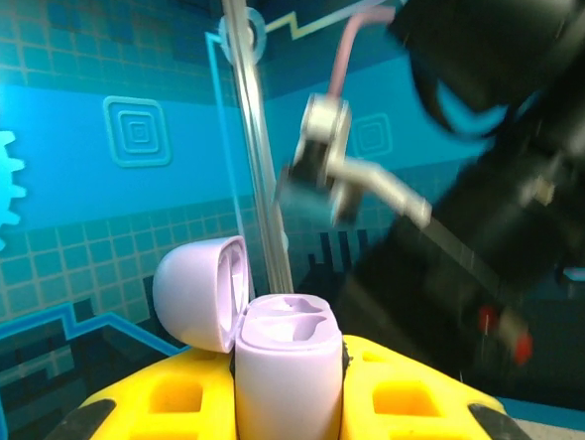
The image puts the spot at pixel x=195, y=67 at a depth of 29.6 in.
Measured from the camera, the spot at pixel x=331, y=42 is 28.9 in away.
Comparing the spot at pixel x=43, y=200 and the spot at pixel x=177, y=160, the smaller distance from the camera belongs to the spot at pixel x=43, y=200.
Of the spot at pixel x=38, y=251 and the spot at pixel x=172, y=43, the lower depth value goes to the spot at pixel x=38, y=251.
